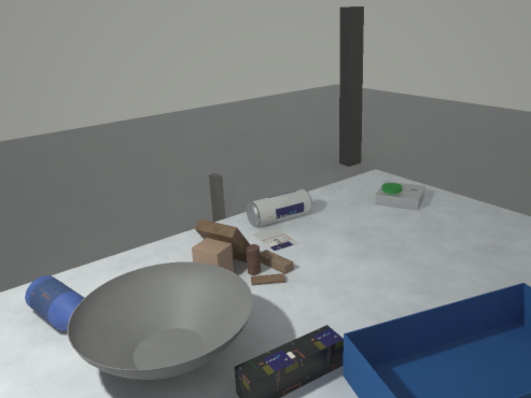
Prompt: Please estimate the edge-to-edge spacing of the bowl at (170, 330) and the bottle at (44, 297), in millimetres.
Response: Roughly 24 mm.

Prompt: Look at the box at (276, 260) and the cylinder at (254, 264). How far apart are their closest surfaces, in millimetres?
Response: Roughly 17 mm.

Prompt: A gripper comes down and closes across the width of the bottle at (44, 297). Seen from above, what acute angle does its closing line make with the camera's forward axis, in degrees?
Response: Roughly 42 degrees.

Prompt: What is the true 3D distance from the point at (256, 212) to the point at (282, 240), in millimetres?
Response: Roughly 80 mm.

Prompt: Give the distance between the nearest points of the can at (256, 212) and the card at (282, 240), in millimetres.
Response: Roughly 14 mm.

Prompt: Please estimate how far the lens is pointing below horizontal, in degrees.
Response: Roughly 22 degrees.

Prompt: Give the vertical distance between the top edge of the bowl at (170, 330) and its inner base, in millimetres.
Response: Roughly 67 mm.

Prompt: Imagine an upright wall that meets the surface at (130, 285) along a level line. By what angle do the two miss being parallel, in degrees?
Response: Roughly 36 degrees.

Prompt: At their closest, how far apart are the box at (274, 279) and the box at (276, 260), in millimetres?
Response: Roughly 6 mm.

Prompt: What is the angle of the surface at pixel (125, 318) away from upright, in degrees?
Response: Roughly 50 degrees.

